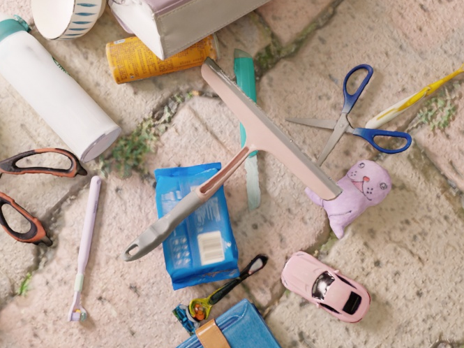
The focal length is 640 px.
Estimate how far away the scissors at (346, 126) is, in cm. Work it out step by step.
Edge pixels: (288, 121), (370, 65)
Actual size across the view ≈ 13.4 cm
Size in pixels = √((370 - 288)² + (121 - 65)²) = 99 px
Distance = focal length × actual size / size in pixels = 640 × 13.4 / 99 = 86.6 cm
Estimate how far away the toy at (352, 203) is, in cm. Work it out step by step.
Edge pixels: (327, 215), (388, 172)
Actual size across the view ≈ 9.9 cm
Size in pixels = √((388 - 327)² + (215 - 172)²) = 75 px
Distance = focal length × actual size / size in pixels = 640 × 9.9 / 75 = 84.5 cm
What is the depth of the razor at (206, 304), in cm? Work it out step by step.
Edge pixels: (184, 328), (263, 254)
Actual size across the view ≈ 14.1 cm
Size in pixels = √((263 - 184)² + (328 - 254)²) = 108 px
Distance = focal length × actual size / size in pixels = 640 × 14.1 / 108 = 83.6 cm
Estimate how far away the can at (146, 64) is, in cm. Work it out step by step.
Edge pixels: (108, 63), (215, 40)
Actual size across the view ≈ 14.6 cm
Size in pixels = √((215 - 108)² + (63 - 40)²) = 109 px
Distance = focal length × actual size / size in pixels = 640 × 14.6 / 109 = 85.7 cm
